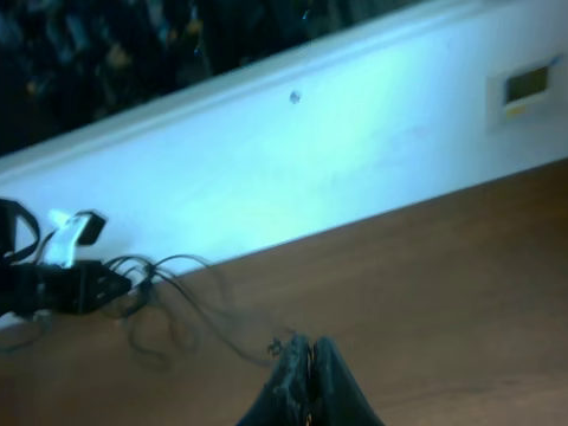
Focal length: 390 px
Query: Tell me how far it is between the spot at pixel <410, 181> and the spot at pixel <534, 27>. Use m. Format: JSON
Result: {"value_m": 0.351}
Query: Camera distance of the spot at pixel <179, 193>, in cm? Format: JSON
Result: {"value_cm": 80.3}
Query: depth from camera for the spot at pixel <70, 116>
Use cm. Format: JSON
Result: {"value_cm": 84.1}
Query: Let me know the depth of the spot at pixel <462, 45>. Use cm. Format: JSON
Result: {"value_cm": 62.4}
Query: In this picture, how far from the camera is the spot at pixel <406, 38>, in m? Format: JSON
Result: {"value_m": 0.614}
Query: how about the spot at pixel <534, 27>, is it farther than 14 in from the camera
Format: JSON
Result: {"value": true}
